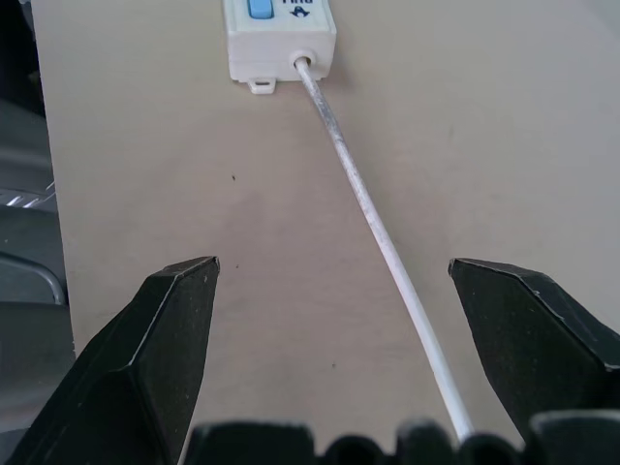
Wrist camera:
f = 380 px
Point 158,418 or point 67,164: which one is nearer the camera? point 158,418
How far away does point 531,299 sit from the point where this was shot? 7.1cm
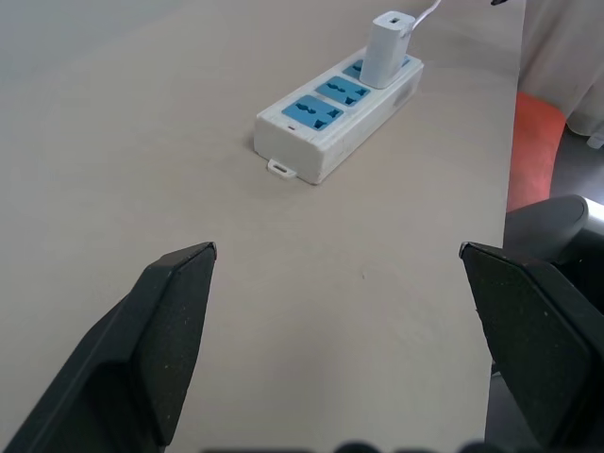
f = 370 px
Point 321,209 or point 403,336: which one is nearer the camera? point 403,336
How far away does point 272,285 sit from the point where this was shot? 19.9cm
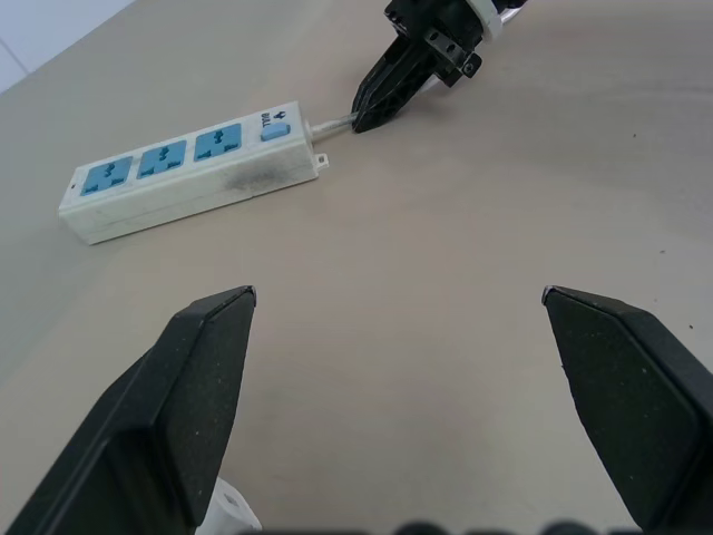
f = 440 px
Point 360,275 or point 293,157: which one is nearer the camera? point 360,275
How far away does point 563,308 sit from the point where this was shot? 9.4cm
